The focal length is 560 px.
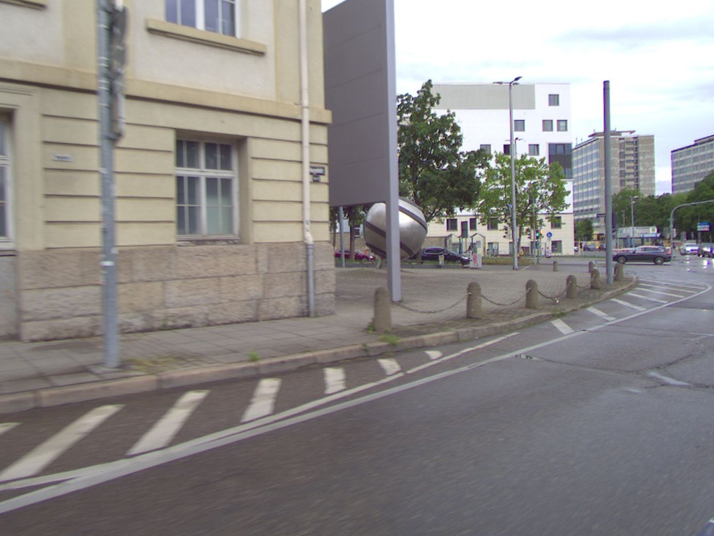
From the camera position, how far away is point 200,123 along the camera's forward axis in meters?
9.60

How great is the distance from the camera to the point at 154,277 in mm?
9011

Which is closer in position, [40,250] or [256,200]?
[40,250]

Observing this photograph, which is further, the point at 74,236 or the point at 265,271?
the point at 265,271

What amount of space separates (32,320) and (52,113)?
300cm

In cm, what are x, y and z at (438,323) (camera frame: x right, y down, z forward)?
(144, 97, 1069)

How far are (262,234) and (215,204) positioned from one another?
3.51 feet

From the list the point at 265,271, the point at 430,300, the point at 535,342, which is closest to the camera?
the point at 535,342

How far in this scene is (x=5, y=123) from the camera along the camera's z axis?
7783 mm

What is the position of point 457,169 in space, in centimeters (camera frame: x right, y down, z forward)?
(698, -676, 4114)

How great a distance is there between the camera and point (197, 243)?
10.1 m

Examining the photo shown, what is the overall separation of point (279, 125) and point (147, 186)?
300cm

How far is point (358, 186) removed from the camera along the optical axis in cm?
1550

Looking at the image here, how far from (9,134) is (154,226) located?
257cm

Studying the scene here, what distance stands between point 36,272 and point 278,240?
4.47 meters

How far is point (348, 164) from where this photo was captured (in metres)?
15.7

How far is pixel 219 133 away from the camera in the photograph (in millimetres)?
9951

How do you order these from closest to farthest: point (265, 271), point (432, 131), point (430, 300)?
point (265, 271)
point (430, 300)
point (432, 131)

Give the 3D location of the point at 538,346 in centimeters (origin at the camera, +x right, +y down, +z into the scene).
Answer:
(279, 118, 945)

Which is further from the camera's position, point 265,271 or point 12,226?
point 265,271

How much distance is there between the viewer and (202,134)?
9862mm

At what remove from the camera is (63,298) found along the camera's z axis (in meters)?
7.98

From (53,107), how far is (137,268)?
107 inches
